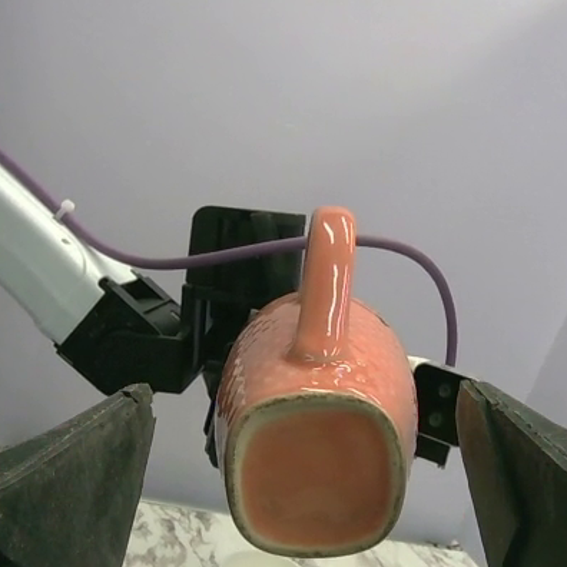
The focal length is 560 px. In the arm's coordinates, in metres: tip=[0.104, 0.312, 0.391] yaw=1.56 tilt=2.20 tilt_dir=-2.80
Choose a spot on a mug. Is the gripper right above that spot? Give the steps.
Mug: pixel (317, 398)
Where the gripper would land: (307, 398)
Offset right in the image ≈ 0.000 m
Offset up in the image ≈ -0.021 m
Image right, in the arm's axes = (cos(yaw), sin(yaw)) = (cos(1.56), sin(1.56)) = (0.011, 1.000)
Image up, in the arm's axes = (-sin(yaw), cos(yaw)) = (-1.000, 0.011)
Move = offset right × image right + offset up × image up = 0.000 × (0.011, 1.000) + (-0.021) × (-1.000, 0.011) = (0.021, 0.000) m
New position = tip + move = (0.104, 0.312) + (0.021, 0.000) = (0.125, 0.312) m
Length of the move = √(0.021² + 0.000²) = 0.021 m
Lined up (within 0.02 m)? 0.021 ≥ 0.02, so no
